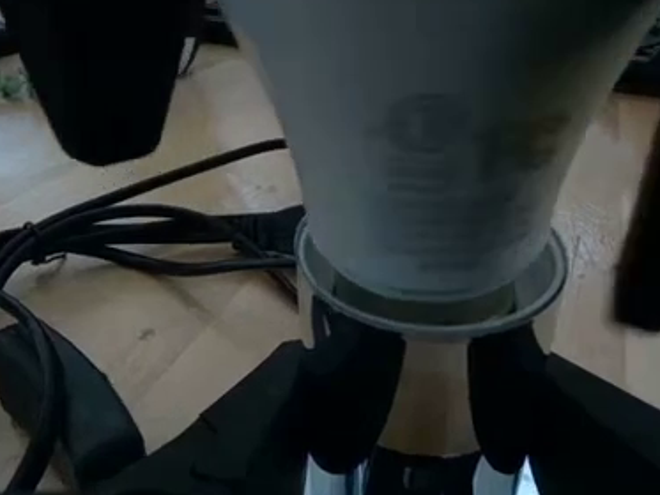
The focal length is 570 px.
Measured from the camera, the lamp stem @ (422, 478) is 4 inches away.
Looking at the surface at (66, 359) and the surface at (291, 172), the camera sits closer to the surface at (66, 359).
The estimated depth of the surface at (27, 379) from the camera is 6 inches.
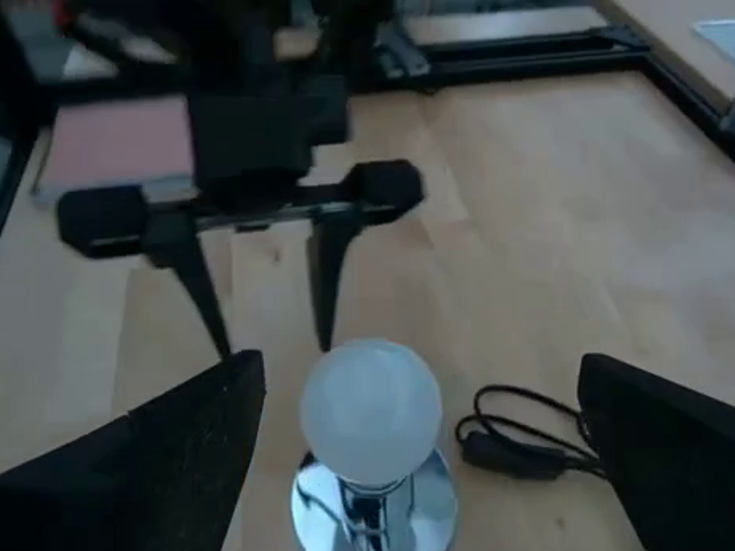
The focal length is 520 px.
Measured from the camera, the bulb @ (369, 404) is 8 inches away.
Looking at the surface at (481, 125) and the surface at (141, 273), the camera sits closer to the surface at (141, 273).
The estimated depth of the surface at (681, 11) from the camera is 29 inches.
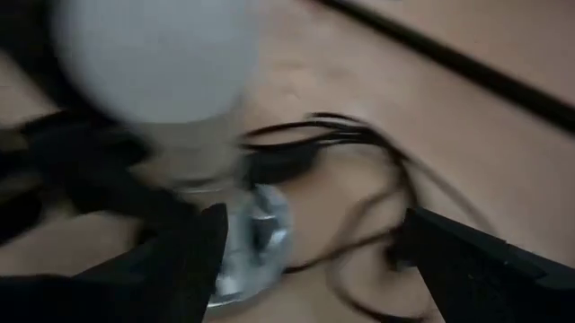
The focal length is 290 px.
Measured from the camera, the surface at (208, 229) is 3 inches away.
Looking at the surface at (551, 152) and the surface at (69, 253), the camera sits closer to the surface at (69, 253).
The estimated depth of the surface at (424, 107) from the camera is 12 inches.
